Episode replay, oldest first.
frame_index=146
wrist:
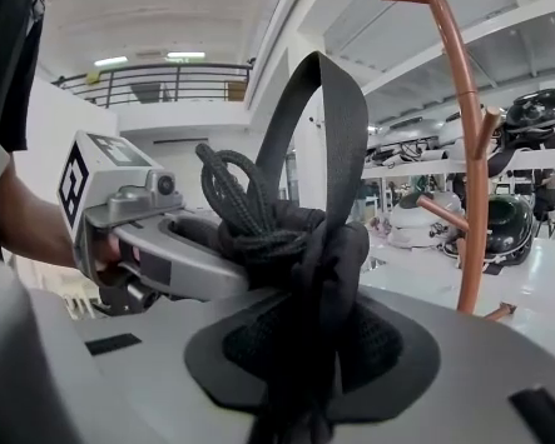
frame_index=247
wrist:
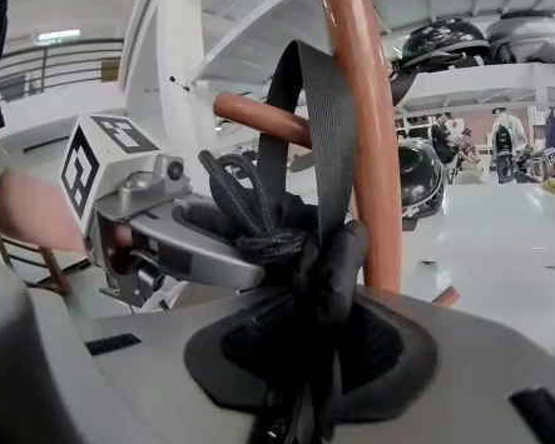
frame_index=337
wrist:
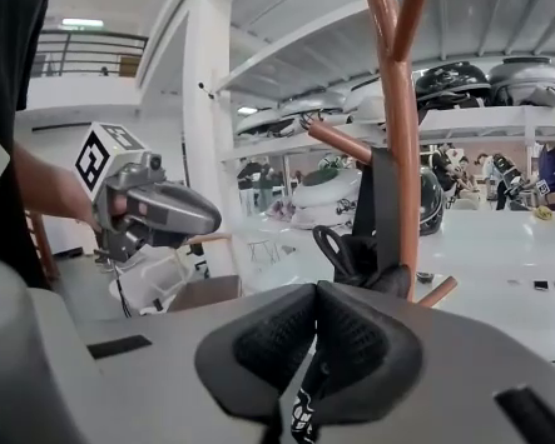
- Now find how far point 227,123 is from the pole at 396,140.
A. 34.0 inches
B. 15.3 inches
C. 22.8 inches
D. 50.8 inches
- D
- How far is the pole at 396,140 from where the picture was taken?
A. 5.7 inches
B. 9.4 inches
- A
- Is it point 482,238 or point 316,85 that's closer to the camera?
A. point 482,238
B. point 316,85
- A
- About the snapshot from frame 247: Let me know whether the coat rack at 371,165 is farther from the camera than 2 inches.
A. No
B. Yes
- B
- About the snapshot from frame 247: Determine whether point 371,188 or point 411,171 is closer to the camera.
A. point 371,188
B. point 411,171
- A
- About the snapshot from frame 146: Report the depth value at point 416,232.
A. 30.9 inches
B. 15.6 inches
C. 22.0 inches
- A
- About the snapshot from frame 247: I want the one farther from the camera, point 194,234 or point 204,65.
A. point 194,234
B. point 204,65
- B
